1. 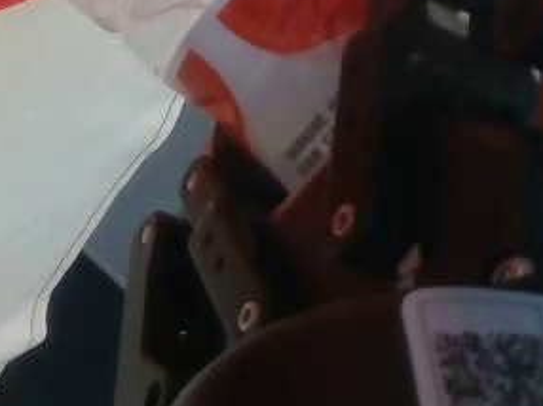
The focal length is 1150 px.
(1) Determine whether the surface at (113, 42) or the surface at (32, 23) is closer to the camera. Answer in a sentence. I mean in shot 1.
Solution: Measured from the camera, the closer of the surface at (113, 42) and the surface at (32, 23) is the surface at (32, 23).
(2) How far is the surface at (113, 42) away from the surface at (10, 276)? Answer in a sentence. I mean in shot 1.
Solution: The distance of the surface at (113, 42) from the surface at (10, 276) is about 23.0 cm.
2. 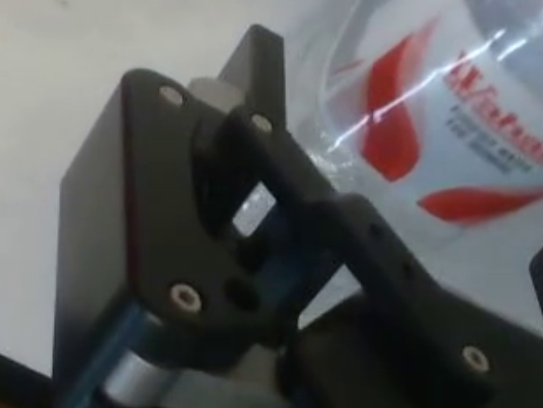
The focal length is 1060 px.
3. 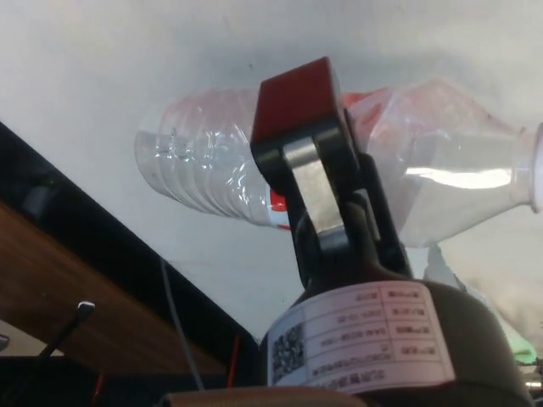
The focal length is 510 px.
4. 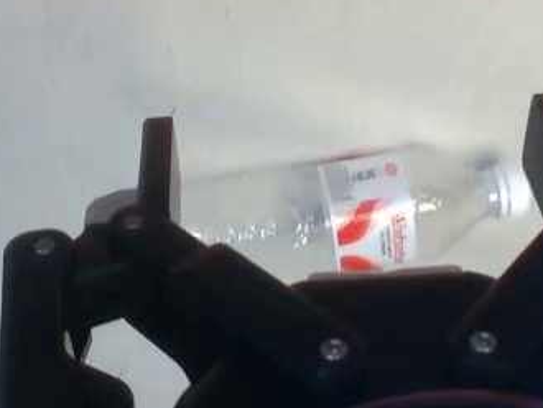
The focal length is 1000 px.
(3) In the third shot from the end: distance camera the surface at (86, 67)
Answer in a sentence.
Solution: The camera is separated from the surface at (86, 67) by 34.4 cm.
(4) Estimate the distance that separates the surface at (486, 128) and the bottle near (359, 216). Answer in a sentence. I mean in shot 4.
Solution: The distance from the surface at (486, 128) to the bottle near (359, 216) is 10.5 cm.
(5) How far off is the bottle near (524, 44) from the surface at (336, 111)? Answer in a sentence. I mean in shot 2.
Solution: The distance of the surface at (336, 111) from the bottle near (524, 44) is about 5.0 cm.
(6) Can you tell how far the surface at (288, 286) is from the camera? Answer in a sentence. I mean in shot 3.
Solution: The estimated depth of the surface at (288, 286) from the camera is 75.6 cm.
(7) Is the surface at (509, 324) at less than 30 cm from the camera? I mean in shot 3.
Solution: No.
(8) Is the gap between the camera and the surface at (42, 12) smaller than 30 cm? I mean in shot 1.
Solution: No.
